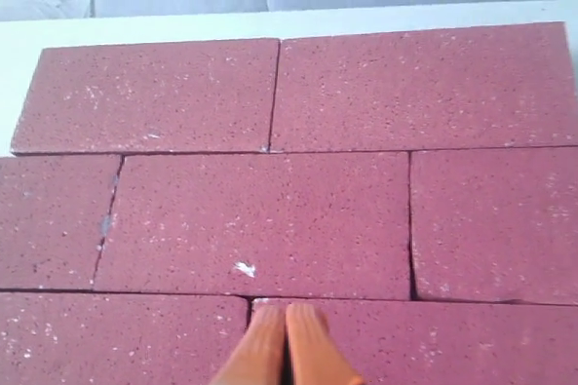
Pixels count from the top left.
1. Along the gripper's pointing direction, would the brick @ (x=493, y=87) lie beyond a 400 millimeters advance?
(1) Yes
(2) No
(2)
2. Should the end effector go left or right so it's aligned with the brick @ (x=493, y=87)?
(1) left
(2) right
(2)
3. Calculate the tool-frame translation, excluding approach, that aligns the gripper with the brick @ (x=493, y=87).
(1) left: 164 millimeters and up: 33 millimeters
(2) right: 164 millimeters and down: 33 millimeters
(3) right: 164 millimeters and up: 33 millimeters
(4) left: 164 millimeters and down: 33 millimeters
(3)
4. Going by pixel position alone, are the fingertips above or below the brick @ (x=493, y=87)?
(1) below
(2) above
(1)
